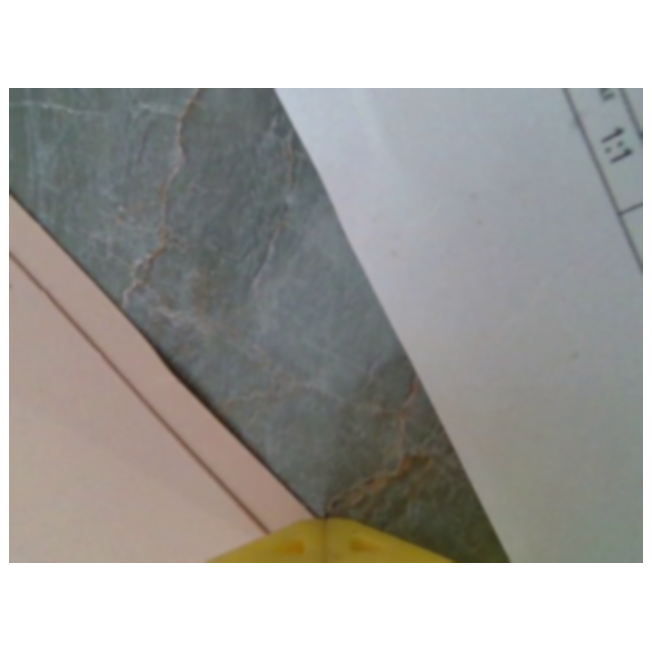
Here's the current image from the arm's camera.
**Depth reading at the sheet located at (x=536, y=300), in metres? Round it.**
Around 0.06m

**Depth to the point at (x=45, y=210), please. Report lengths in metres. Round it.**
Around 0.10m

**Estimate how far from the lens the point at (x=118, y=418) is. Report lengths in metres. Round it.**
Around 0.10m

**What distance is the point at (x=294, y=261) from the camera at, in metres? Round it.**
Around 0.08m

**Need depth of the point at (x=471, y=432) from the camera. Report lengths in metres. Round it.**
Around 0.07m

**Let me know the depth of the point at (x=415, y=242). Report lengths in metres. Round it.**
Around 0.07m

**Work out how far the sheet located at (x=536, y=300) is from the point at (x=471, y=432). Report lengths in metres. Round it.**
Around 0.02m

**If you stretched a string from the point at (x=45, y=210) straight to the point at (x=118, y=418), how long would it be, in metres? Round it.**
Around 0.04m

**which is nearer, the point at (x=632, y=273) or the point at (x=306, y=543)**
The point at (x=632, y=273)

